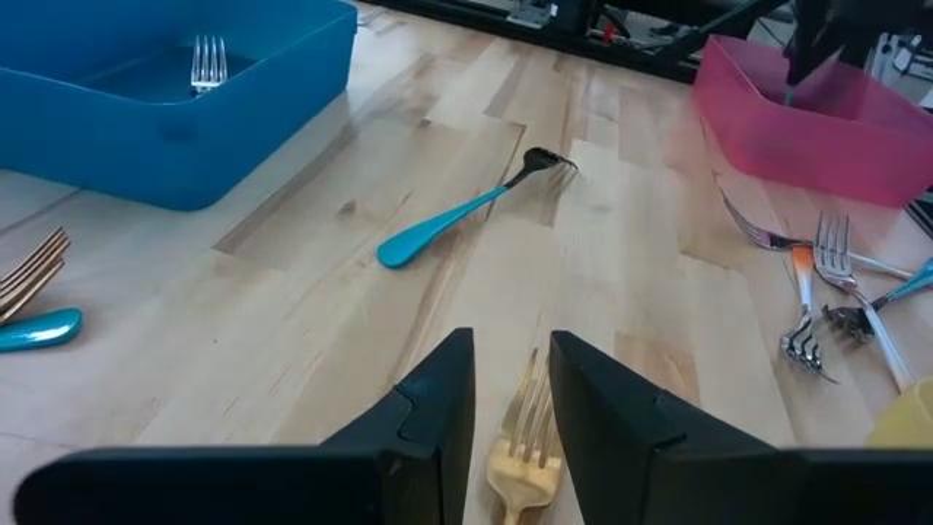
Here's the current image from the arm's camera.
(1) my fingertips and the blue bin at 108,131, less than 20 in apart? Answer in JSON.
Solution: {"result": true}
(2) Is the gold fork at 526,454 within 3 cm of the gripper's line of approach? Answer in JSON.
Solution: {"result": false}
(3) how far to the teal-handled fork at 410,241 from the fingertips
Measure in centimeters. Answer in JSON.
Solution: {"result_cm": 17.4}
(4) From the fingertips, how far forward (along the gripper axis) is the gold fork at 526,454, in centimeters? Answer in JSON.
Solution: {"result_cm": 5.2}
